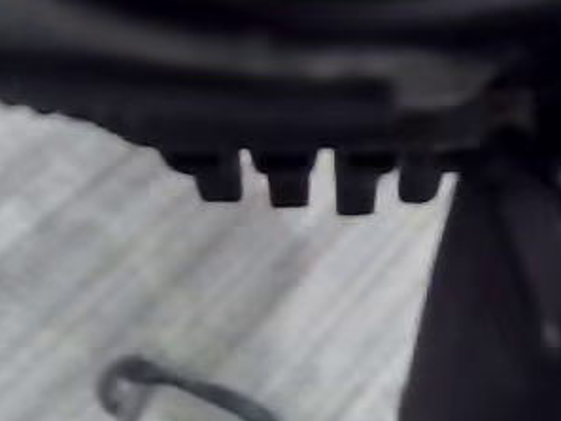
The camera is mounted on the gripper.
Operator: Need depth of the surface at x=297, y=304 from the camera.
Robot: Roughly 0.624 m.
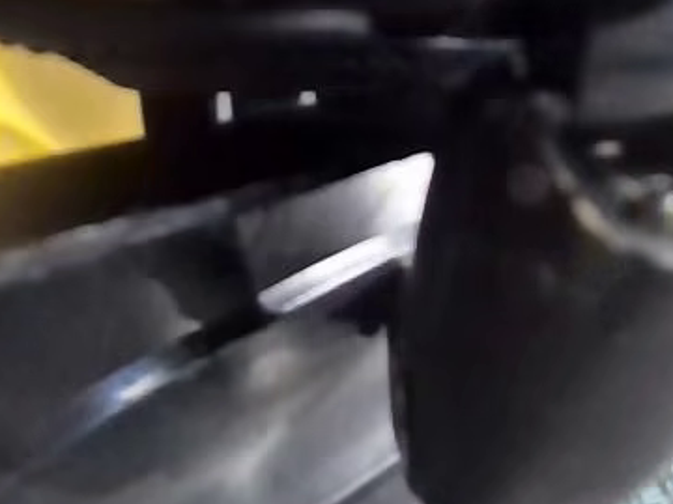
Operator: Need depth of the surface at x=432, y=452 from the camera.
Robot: Roughly 0.082 m.
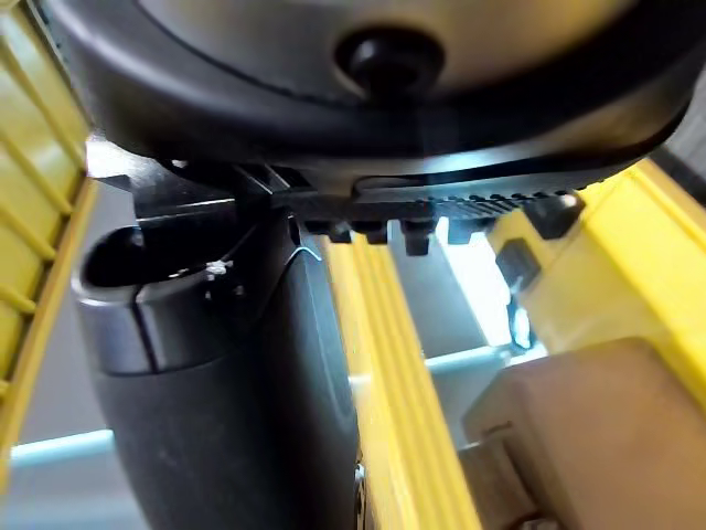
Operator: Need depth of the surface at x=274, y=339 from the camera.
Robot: Roughly 0.064 m.
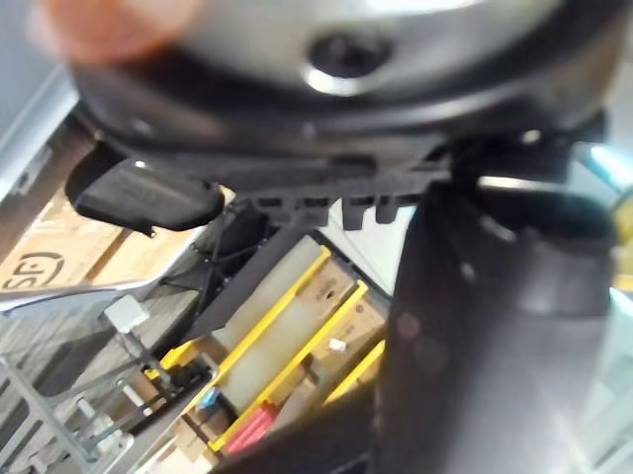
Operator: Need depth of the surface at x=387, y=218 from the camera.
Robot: Roughly 0.097 m.
